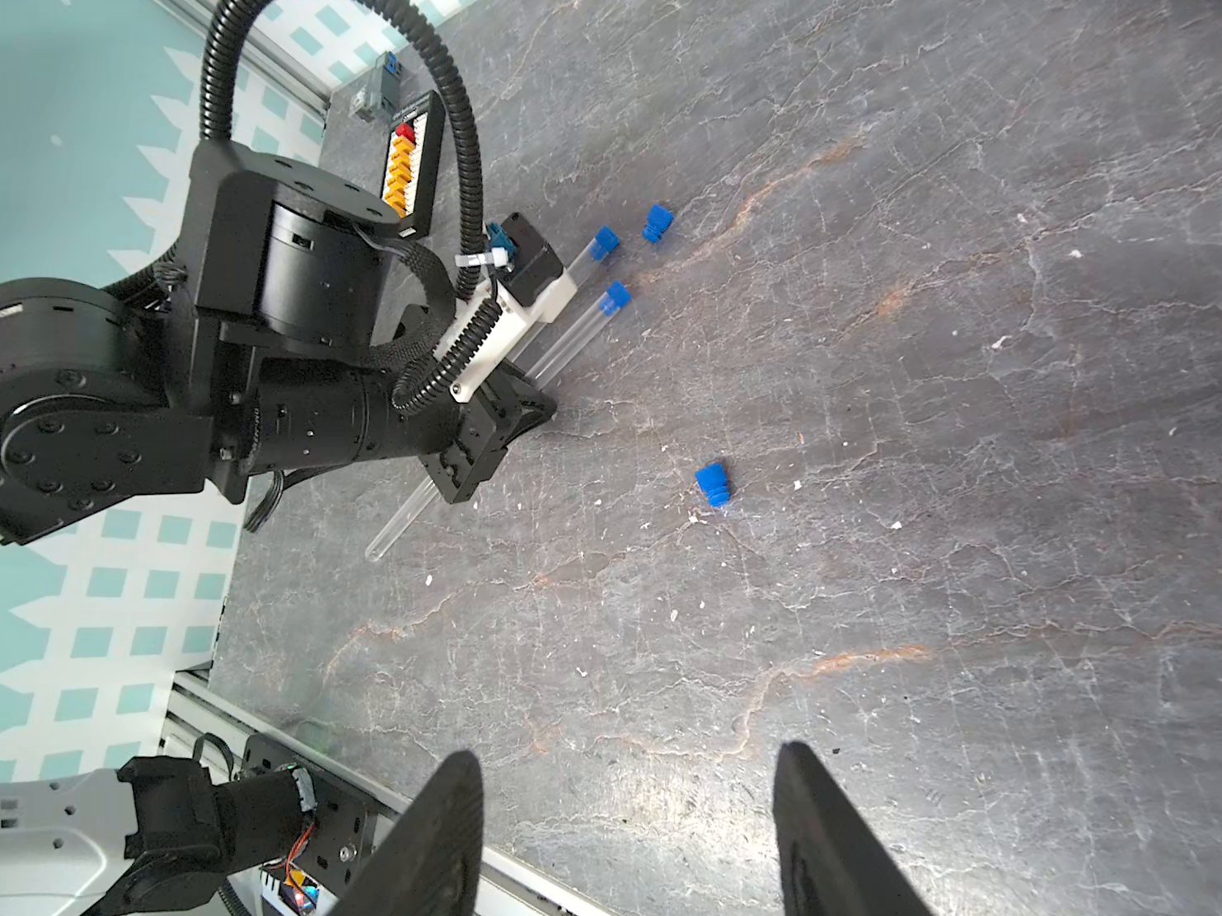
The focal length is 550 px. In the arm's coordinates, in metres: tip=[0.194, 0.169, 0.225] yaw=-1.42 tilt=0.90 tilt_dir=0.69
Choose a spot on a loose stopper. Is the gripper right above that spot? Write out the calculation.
Loose stopper: at (712, 486)
Where the gripper would land: (861, 700)
Gap right in the picture ≈ -0.068 m
Gap up in the picture ≈ 0.109 m
Picture right, in the arm's axes = (cos(yaw), sin(yaw)) = (cos(-1.42), sin(-1.42)) = (0.150, -0.989)
Picture up, in the arm's axes = (-sin(yaw), cos(yaw)) = (0.989, 0.150)
Move = gap right × picture right + gap up × picture up = -0.068 × (0.150, -0.989) + 0.109 × (0.989, 0.150) = (0.098, 0.084) m
Goal = tip + move = (0.194, 0.169) + (0.098, 0.084) = (0.292, 0.253) m
Distance to move = √(0.098² + 0.084²) = 0.129 m
Lined up (within 0.02 m)? 0.129 ≥ 0.02, so no
